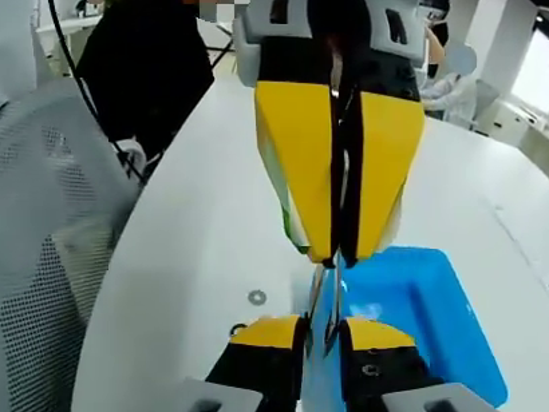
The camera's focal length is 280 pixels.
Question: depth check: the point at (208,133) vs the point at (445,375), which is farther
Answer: I think the point at (208,133).

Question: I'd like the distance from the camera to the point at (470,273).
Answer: The depth is 0.291 m.

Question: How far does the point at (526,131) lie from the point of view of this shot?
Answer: The camera is 2.000 m from the point at (526,131).

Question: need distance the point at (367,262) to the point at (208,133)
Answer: Somewhere around 0.337 m.

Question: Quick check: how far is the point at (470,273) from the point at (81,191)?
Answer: Approximately 0.470 m.

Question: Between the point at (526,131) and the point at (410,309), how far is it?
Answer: The distance is about 3.145 m.

